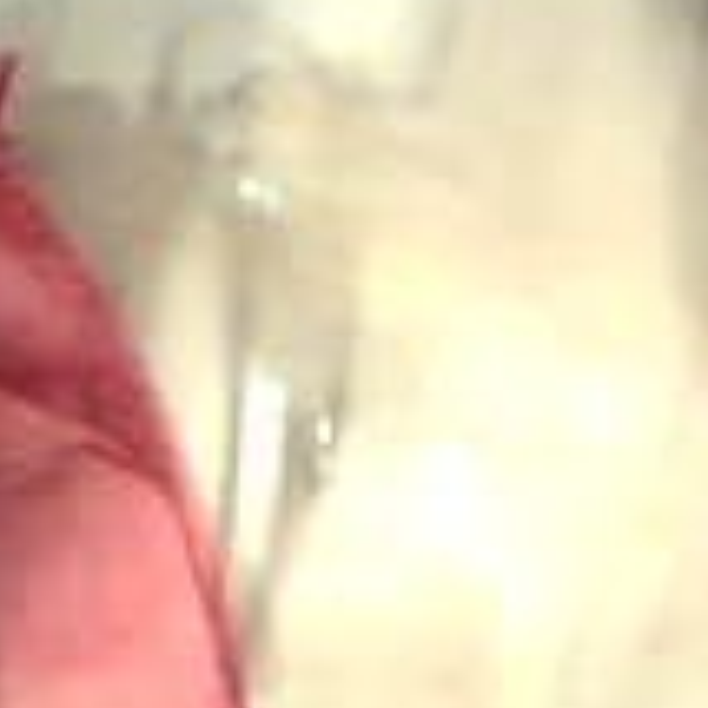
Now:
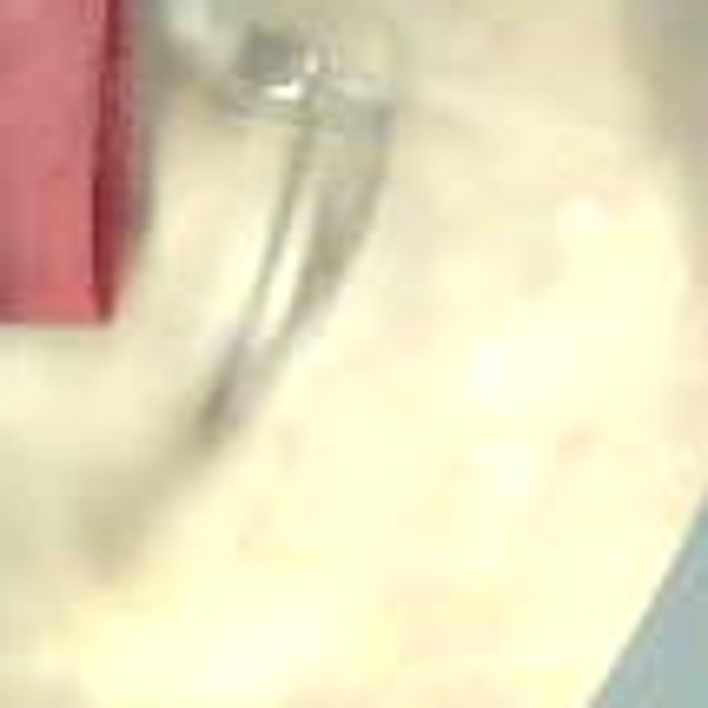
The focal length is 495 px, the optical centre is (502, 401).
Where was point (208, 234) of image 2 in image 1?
[317, 593]
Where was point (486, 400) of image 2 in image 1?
[582, 643]
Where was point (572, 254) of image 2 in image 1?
[644, 497]
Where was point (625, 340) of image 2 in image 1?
[692, 547]
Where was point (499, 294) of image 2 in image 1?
[587, 556]
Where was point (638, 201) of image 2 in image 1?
[694, 427]
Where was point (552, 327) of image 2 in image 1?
[632, 564]
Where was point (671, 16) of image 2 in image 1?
[706, 232]
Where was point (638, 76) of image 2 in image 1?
[684, 308]
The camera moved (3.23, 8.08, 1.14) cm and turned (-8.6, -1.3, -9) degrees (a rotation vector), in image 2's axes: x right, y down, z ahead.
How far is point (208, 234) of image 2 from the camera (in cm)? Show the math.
Same point in image 1: (317, 593)
Lens distortion: too large to triangulate
Estimated depth: about 13.9 cm
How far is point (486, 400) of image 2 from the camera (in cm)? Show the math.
Same point in image 1: (582, 643)
Lens distortion: too large to triangulate
Estimated depth: about 20.8 cm
